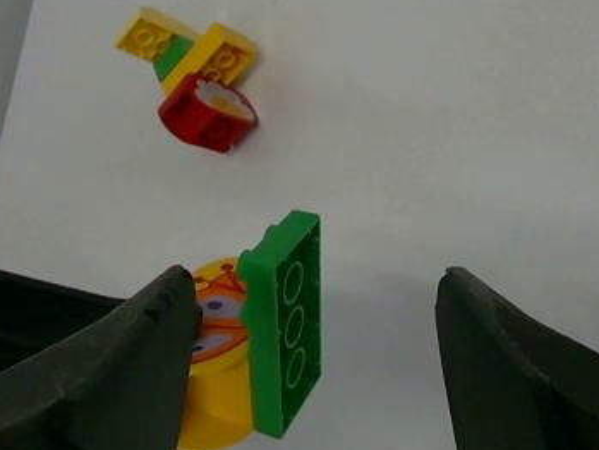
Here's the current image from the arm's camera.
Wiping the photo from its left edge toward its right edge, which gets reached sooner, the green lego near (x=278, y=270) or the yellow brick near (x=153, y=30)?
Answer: the yellow brick
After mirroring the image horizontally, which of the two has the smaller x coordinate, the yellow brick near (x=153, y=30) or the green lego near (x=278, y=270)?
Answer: the green lego
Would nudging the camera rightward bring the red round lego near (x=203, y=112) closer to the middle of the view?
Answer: no
